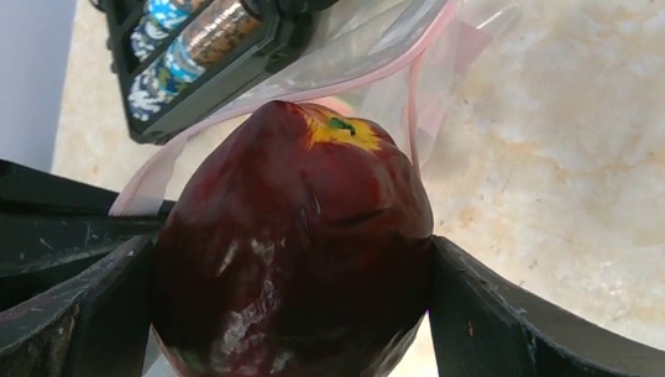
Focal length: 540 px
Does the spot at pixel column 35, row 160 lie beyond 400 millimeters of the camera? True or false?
True
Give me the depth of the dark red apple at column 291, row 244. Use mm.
It's about 113 millimeters away.
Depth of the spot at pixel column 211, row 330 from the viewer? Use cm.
Approximately 11.9 centimeters.
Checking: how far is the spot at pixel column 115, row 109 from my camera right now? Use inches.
Somewhere near 23.9 inches.
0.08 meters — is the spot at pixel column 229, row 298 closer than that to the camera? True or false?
False
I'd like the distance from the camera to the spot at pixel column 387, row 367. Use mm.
Depth: 132 millimeters.
